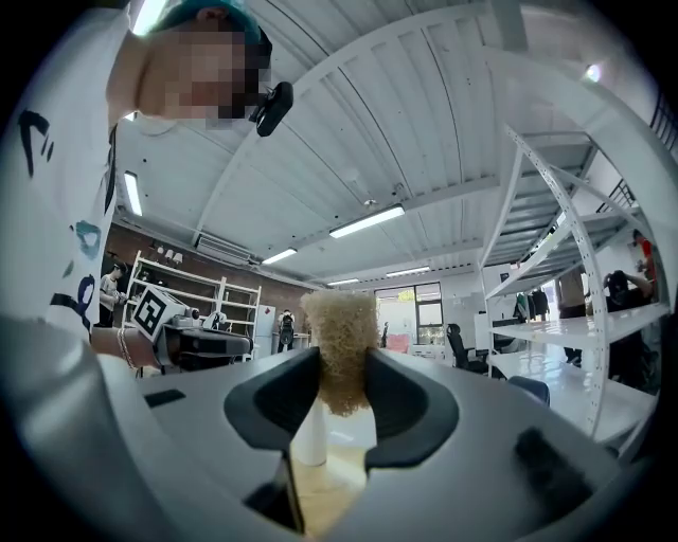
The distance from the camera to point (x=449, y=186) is 1.9 meters.
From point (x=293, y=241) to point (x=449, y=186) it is 3.3 meters.
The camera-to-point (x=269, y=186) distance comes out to 2.1 meters.
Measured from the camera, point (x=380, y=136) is 1.4 meters away.
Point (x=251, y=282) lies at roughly 4.5 meters from the camera.
